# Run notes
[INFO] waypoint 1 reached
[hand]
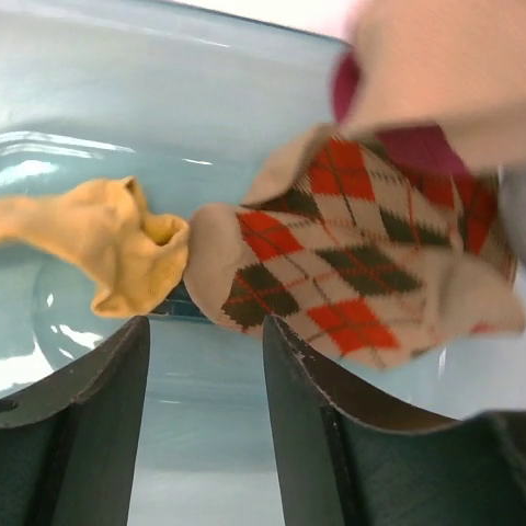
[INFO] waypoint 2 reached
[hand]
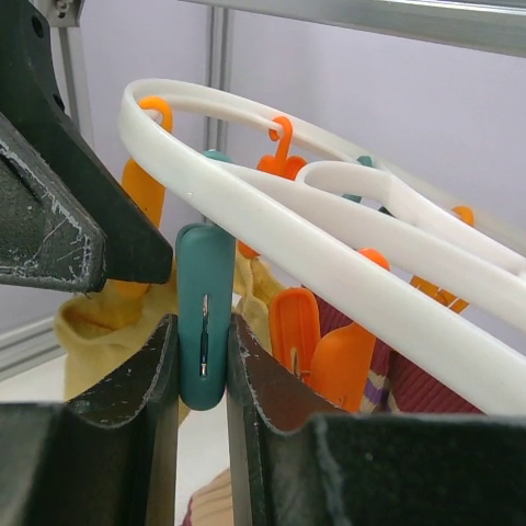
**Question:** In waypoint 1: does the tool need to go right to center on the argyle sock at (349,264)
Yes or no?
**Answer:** yes

